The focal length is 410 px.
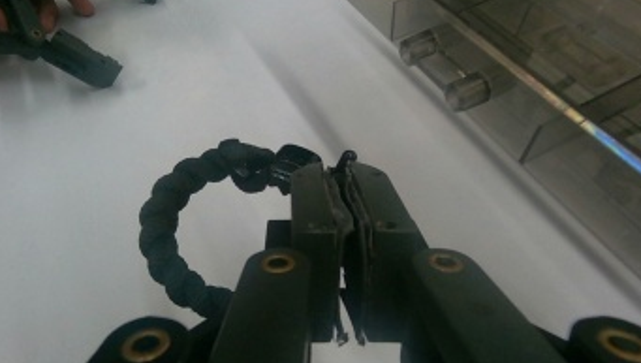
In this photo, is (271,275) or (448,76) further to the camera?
(448,76)

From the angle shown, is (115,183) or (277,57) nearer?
(115,183)

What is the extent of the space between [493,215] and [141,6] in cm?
29.2

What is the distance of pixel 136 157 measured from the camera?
0.224m

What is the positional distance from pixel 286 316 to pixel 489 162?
7.23 inches

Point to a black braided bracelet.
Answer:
[170, 232]

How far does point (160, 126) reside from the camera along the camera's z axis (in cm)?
23.6

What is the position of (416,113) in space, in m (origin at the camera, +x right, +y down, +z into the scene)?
(0.054, -0.039, 0.236)

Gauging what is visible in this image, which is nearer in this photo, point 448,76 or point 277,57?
point 448,76

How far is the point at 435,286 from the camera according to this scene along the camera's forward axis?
0.065 meters

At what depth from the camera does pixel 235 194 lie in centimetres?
20.6

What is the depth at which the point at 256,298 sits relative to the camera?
0.062m

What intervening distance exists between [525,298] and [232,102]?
0.603ft

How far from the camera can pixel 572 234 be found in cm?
19.1

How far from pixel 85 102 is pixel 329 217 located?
231 millimetres

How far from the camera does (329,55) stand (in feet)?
0.880

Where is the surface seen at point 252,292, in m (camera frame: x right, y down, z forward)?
(-0.011, 0.017, 0.064)

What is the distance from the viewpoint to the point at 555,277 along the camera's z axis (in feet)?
0.589
